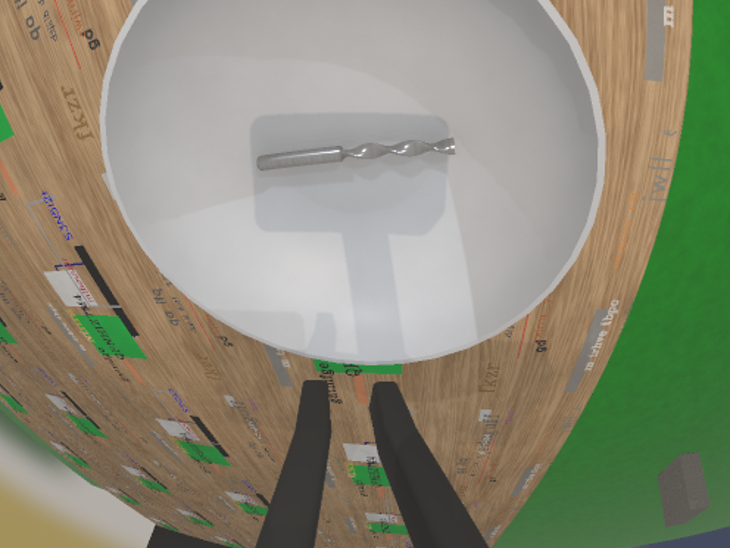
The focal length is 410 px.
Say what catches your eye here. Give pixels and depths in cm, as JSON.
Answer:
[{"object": "bowl", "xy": [351, 75], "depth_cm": 16.1}]

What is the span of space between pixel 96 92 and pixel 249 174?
0.100m

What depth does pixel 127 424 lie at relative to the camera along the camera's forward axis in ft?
1.481

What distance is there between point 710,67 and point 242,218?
114.8 cm

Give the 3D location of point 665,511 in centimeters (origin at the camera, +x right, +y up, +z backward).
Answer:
(190.7, -136.7, -175.0)

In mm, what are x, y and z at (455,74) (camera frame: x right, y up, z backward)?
(39, 81, -153)

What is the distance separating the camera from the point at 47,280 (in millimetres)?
279

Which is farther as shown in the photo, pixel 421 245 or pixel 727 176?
pixel 727 176

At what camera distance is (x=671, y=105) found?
147 millimetres

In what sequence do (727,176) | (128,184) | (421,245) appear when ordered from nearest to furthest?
(128,184)
(421,245)
(727,176)

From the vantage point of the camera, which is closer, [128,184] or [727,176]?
[128,184]

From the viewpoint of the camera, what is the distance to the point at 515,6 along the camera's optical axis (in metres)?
0.107

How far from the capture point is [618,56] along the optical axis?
14.0 cm

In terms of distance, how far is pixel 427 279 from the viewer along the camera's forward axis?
207 millimetres

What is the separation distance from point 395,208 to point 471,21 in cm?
9.8

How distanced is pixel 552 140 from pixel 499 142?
26mm

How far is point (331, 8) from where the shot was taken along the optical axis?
13.7 cm

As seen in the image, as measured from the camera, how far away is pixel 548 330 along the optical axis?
247 mm
